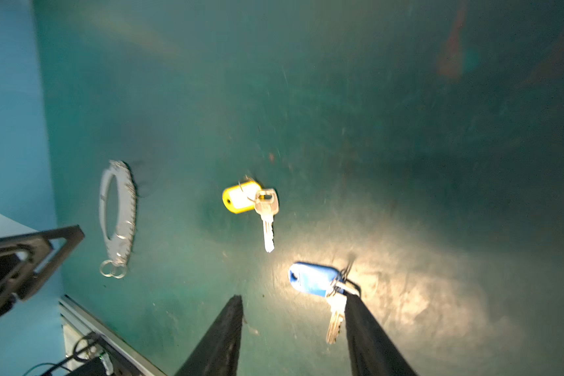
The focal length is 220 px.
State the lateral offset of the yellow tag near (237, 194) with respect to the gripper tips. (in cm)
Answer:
left 4.8 centimeters
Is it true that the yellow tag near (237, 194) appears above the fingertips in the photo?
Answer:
yes
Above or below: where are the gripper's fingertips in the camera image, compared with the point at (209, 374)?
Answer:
above
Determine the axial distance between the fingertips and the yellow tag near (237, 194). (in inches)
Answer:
4.7 inches
